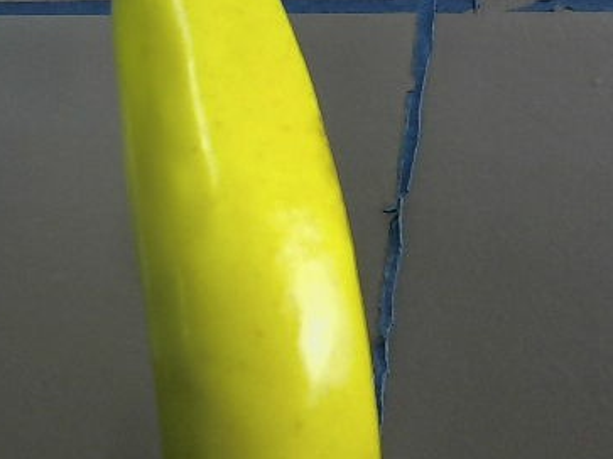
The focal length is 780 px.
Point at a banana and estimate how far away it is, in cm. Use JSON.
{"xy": [259, 346], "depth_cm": 11.8}
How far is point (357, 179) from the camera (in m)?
0.393
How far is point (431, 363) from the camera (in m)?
0.352
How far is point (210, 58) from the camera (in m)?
0.132
